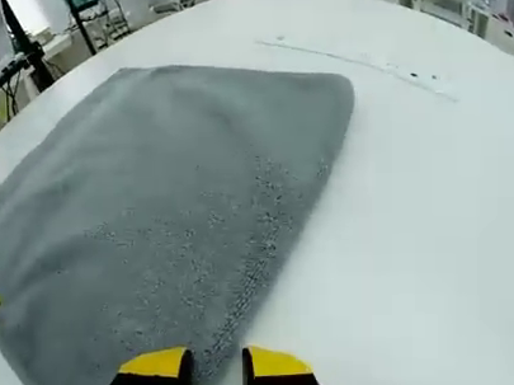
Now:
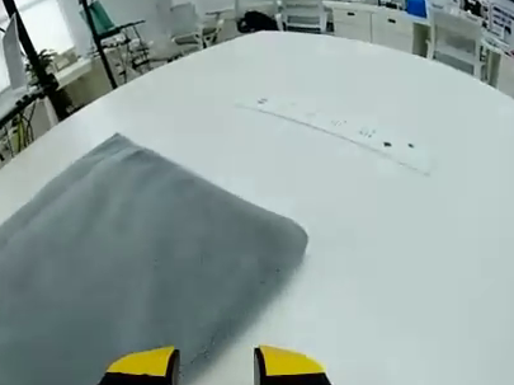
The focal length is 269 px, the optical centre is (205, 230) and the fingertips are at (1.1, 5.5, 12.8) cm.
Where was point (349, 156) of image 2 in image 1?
[380, 84]
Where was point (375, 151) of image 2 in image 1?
[404, 80]
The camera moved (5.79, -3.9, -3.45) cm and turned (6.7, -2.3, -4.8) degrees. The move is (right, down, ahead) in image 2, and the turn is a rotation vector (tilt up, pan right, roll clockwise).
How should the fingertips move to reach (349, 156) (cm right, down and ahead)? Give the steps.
Match in image 1: (380, 84)
Lens distortion: too large to triangulate
Estimated depth ≈ 25.0 cm
Right of the camera ≈ 15.3 cm
Down from the camera ≈ -7.9 cm
Offset = (right, down, depth) - fingertips = (15.3, -7.9, 25.0) - (1.1, 5.5, 12.8) = (14.2, -13.4, 12.2) cm
Would the fingertips close on that exact spot? no
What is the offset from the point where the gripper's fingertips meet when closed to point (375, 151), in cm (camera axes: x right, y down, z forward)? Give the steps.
Match in image 1: (404, 80)
Lens distortion: too large to triangulate
Estimated depth ≈ 24.7 cm
Right of the camera ≈ 18.8 cm
Down from the camera ≈ -8.8 cm
Offset = (right, down, depth) - fingertips = (18.8, -8.8, 24.7) - (1.1, 5.5, 12.8) = (17.7, -14.3, 11.9) cm
Would the fingertips close on that exact spot? no
